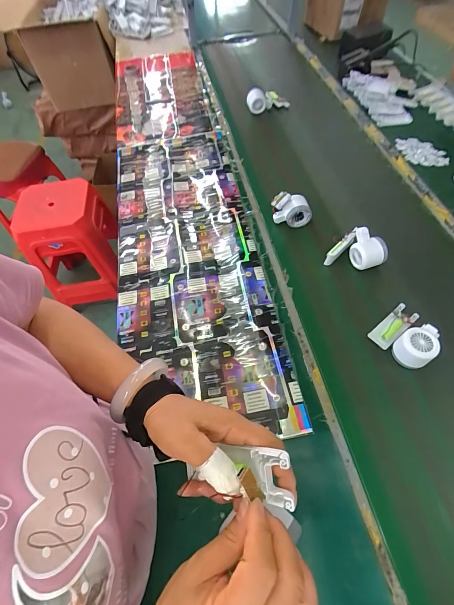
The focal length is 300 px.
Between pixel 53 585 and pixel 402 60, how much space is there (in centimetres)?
160.8

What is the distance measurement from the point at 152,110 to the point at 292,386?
1.147 metres

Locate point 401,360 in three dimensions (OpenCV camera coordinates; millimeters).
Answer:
(309, 102, 539)

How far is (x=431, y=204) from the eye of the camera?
0.753 metres

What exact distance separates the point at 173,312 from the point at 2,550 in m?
0.471

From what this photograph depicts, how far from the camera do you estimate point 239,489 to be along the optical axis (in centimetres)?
22.3

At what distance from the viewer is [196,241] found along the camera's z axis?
738 millimetres

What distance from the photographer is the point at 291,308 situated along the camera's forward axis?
61.0cm

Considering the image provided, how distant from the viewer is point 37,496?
18.0 centimetres

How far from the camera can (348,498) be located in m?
0.434

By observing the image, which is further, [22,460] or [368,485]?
[368,485]

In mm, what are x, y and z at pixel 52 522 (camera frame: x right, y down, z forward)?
(-106, 133, 183)

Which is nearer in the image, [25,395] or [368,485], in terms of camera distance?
[25,395]

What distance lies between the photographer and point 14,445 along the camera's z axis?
180 millimetres

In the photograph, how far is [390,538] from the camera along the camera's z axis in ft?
1.545

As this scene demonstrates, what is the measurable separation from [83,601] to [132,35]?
209.9cm

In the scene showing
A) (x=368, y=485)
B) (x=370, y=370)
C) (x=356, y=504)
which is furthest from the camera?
(x=370, y=370)

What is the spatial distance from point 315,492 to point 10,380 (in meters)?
0.430

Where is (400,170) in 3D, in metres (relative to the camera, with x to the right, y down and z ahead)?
(0.472, -0.359, 0.827)

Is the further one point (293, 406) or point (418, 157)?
point (418, 157)

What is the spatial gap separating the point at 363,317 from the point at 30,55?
82.40 inches

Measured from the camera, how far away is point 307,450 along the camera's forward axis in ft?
1.538

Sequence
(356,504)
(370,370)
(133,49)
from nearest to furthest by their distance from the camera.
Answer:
1. (356,504)
2. (370,370)
3. (133,49)
